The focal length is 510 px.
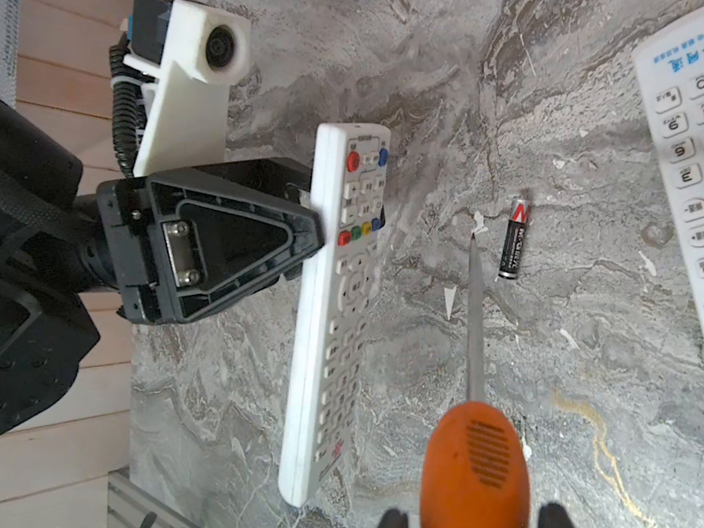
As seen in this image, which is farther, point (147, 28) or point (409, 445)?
point (409, 445)

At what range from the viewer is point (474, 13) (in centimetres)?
29.6

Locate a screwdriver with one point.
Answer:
(474,461)

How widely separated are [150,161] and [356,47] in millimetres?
181

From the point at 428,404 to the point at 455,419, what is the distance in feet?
0.730

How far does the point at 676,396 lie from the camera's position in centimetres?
20.2

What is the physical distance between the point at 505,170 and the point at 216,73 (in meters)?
0.156

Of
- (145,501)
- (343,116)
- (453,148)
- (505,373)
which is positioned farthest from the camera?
(145,501)

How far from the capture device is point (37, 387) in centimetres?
32.2

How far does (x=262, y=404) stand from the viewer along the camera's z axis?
18.99 inches

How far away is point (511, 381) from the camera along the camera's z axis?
0.272 meters

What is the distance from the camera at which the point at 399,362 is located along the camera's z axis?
34.5 centimetres

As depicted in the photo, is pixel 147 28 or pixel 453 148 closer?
pixel 147 28

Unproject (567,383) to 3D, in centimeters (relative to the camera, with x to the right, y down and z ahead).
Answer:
(11.1, 5.8, 24.5)

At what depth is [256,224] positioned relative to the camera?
0.249m

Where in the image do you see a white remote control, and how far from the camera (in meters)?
(335, 307), 0.236 meters

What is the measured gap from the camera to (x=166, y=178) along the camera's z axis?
0.239m

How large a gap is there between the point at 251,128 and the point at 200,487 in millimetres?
347

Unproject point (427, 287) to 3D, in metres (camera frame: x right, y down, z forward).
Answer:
(0.051, 0.014, 0.325)
